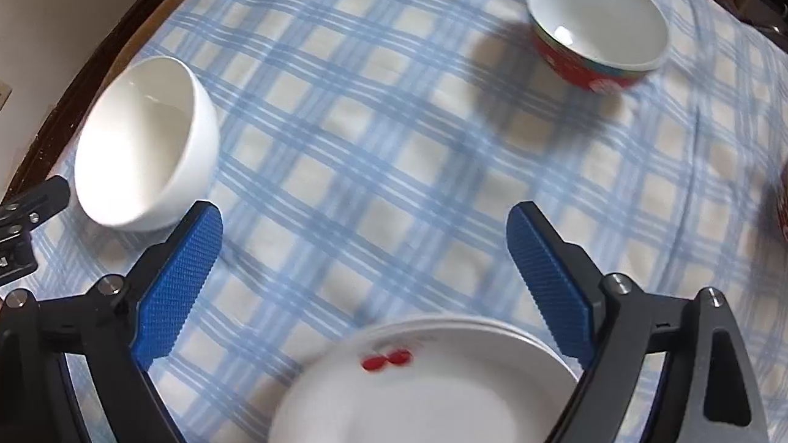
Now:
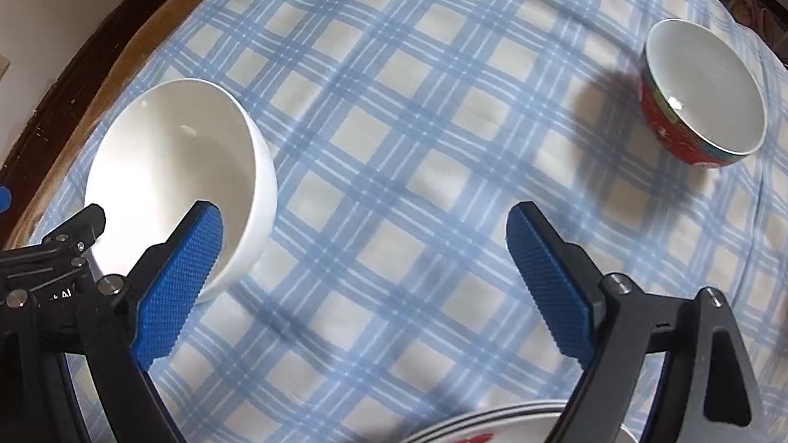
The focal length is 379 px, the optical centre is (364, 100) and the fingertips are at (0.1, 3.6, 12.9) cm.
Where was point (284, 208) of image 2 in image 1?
[229, 155]
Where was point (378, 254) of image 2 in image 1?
[299, 184]
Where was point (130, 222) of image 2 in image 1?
[110, 197]
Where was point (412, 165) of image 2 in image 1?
[327, 110]
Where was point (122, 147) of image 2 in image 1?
[104, 124]
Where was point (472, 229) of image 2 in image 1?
[377, 158]
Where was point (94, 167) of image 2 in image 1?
[78, 152]
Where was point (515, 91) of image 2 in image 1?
[415, 46]
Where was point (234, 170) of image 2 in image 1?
[186, 125]
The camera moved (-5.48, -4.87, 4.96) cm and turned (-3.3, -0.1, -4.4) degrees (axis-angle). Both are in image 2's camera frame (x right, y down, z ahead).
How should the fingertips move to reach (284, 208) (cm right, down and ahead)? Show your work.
Same point in image 1: (229, 155)
Lens distortion: small
Corrected for the turn = (229, 155) rotated by (3.3, 0.1, 4.4) degrees = (228, 122)
Disparity in y = 122 - 208 = -86 px
Pixels from centre = 122 - 100 = 22 px
Depth = (focal length · move down - pixels from centre · move ahead) / disparity = (379 · (-4.87) - 22 · 4.96) / (-86) = (-1845.73 - 109.12) / (-86) = -1954.85 / (-86) = 22.7 cm
Right of the camera ≈ -5.0 cm
Down from the camera ≈ 6.8 cm
Offset = (right, down, depth) - fingertips = (-5.0, 6.8, 22.7) - (0.1, 3.6, 12.9) = (-5.1, 3.2, 9.8) cm
Between the fingers? no
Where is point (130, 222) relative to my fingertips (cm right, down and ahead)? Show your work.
Same point in image 1: (110, 197)
Lens distortion: too large to triangulate
Estimated depth ≈ 20.4 cm
Right of the camera ≈ -15.3 cm
Down from the camera ≈ 8.0 cm
Offset = (right, down, depth) - fingertips = (-15.3, 8.0, 20.4) - (0.1, 3.6, 12.9) = (-15.4, 4.4, 7.5) cm
Between the fingers? no
